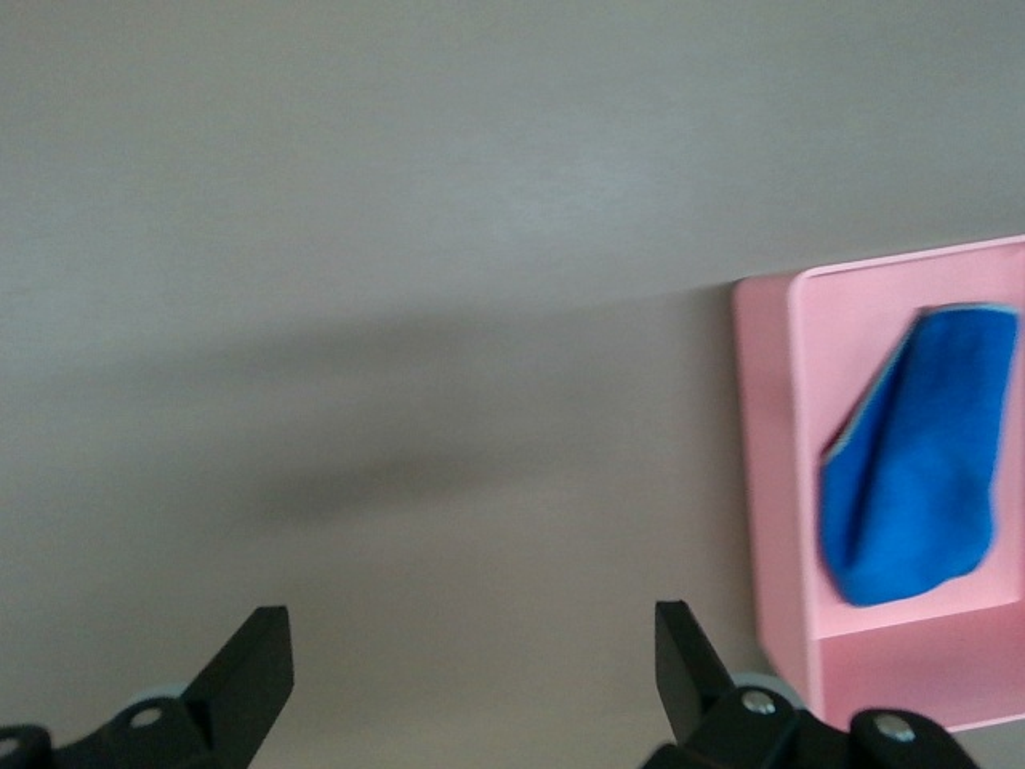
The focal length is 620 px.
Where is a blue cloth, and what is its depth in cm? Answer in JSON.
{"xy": [908, 471], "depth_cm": 43.5}
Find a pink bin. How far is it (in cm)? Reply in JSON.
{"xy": [940, 652], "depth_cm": 47.6}
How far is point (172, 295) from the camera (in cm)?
41.8
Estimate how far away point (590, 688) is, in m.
0.501
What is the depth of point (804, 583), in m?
0.391
